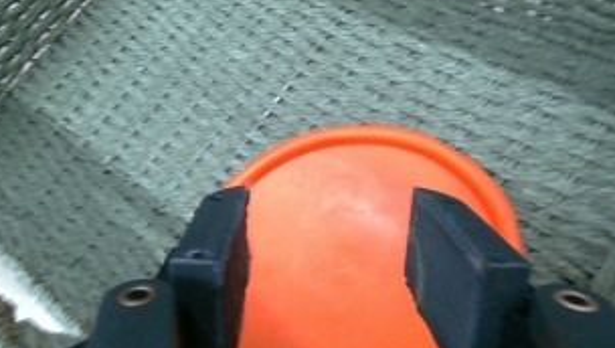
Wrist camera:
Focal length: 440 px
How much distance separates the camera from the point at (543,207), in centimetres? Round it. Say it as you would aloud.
twenty-one centimetres
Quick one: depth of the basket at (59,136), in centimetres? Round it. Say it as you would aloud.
twenty-nine centimetres
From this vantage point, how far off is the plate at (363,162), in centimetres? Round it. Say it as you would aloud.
twenty-two centimetres
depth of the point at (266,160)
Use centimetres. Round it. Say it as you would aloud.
twenty-three centimetres
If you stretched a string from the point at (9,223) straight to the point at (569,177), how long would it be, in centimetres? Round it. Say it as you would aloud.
twenty-nine centimetres
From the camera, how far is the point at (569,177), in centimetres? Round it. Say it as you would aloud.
twenty-two centimetres
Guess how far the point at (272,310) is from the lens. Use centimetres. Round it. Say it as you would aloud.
twenty centimetres
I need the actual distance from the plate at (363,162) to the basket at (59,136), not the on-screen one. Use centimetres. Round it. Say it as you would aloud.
twenty-one centimetres
